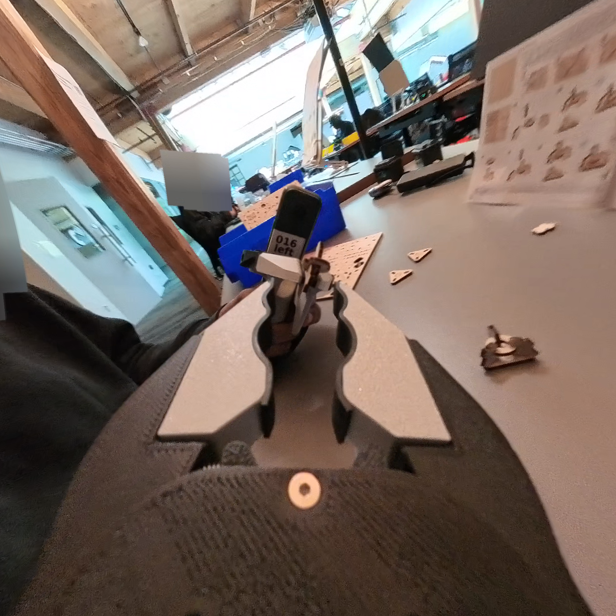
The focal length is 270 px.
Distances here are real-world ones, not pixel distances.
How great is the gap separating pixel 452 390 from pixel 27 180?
569.0 centimetres

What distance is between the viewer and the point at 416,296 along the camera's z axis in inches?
11.16

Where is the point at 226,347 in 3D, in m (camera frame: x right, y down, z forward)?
(-0.027, 0.013, 0.088)

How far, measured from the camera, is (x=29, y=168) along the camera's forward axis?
12.620ft

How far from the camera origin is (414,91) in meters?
2.491

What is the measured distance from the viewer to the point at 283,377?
0.279 metres

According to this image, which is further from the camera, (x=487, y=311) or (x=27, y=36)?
(x=27, y=36)

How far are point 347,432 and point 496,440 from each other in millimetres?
36

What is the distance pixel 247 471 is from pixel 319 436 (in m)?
0.164

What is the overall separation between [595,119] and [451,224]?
15.6 cm

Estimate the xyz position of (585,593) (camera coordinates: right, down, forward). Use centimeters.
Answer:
(10.0, 10.3, 9.8)

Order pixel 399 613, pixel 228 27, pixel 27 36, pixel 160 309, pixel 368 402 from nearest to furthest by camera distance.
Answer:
pixel 399 613 → pixel 368 402 → pixel 27 36 → pixel 160 309 → pixel 228 27

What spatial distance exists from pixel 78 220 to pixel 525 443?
5792mm

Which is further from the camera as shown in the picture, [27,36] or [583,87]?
[27,36]

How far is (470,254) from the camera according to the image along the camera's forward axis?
298 mm

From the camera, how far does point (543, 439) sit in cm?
13.8

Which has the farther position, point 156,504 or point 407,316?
point 407,316

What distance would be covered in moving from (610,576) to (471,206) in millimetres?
405

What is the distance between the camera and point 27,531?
166mm

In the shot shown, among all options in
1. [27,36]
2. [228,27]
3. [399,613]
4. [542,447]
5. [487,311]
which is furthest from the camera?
[228,27]

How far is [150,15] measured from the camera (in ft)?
12.320

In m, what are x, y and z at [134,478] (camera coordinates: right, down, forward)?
(-0.036, 0.035, 0.055)

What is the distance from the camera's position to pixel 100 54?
3563 mm
